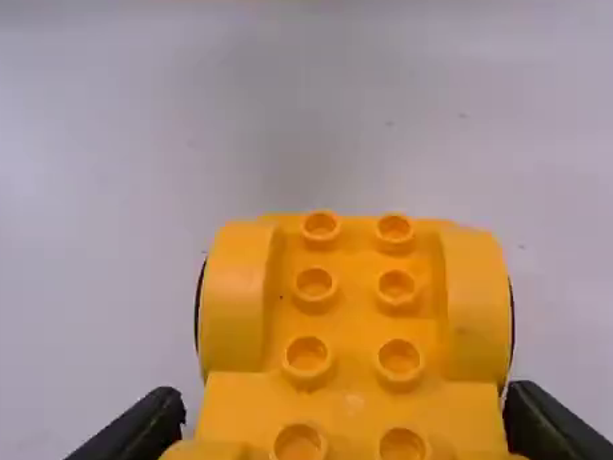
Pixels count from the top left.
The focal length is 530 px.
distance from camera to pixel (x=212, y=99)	20.2 cm
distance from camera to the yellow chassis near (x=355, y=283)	10.2 cm
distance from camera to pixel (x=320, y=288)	10.1 cm
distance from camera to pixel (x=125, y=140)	18.6 cm
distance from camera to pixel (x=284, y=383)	9.1 cm
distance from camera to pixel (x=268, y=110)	19.5 cm
